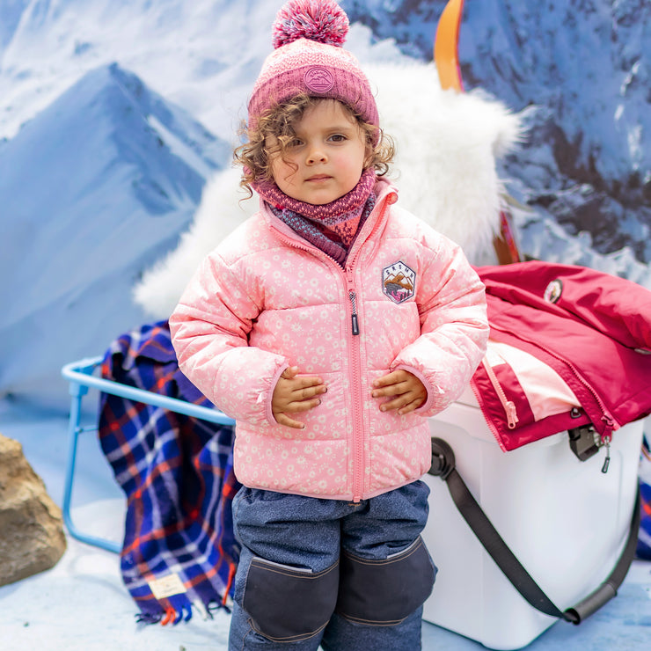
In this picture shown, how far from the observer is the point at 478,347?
90 centimetres

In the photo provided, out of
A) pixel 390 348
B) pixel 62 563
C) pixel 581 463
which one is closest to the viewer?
pixel 390 348

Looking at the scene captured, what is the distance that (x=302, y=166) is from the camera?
0.87 meters

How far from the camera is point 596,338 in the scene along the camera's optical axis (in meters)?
1.10

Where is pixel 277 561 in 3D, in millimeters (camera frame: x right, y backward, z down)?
(-60, -895, 297)

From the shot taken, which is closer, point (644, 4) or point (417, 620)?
point (417, 620)

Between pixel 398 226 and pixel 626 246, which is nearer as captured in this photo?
pixel 398 226

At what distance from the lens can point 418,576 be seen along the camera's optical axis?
0.94 meters

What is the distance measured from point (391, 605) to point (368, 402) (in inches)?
11.0

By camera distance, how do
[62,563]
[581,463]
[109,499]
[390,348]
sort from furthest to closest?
[109,499]
[62,563]
[581,463]
[390,348]

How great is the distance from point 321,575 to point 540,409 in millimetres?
383

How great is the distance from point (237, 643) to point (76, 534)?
0.70m

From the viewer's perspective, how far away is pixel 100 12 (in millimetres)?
2045

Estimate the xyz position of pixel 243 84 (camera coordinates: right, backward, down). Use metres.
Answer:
(-0.23, -1.96, -0.67)

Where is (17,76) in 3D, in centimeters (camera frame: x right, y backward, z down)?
(-92, -211, -74)

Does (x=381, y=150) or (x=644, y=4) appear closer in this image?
(x=381, y=150)

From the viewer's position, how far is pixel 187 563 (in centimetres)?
139

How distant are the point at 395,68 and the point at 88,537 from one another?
1186 mm

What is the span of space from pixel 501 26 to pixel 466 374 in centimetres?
111

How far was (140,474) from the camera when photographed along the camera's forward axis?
1.50 metres

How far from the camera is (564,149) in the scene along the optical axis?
164 centimetres

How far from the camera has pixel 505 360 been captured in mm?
1045

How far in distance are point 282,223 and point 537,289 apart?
0.58 m
